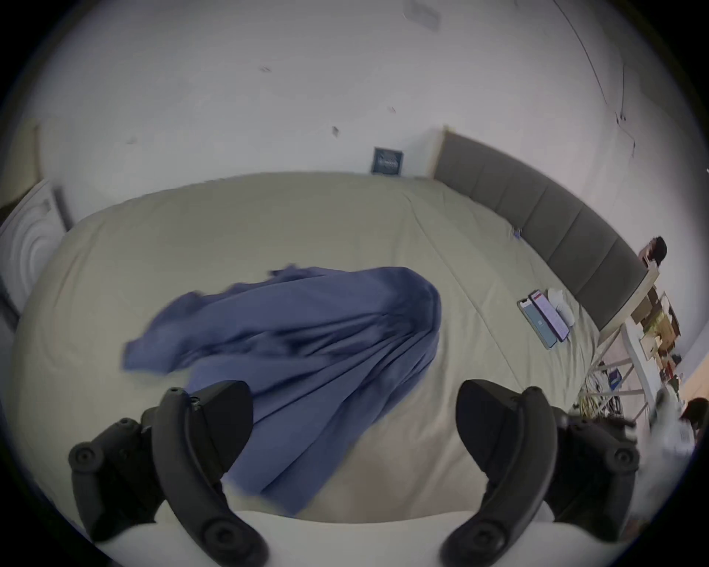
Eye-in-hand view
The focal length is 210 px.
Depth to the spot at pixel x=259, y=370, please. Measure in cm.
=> approx. 23.4 cm
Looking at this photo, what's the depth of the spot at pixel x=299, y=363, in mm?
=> approx. 258 mm
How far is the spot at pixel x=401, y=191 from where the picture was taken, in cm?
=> approx. 89.8 cm
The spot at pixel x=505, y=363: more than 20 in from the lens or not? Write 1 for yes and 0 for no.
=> 0
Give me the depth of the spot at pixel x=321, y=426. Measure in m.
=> approx. 0.210 m
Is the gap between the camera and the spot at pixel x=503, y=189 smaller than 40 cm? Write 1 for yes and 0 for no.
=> 0
